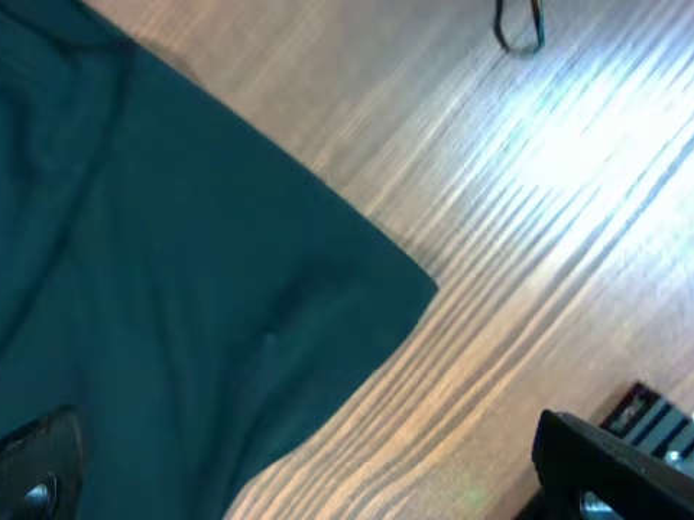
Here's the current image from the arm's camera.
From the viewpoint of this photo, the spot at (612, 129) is 11 in away.
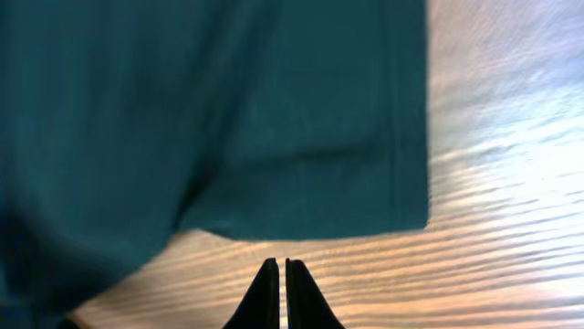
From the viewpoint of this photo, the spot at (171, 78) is 7 in away.
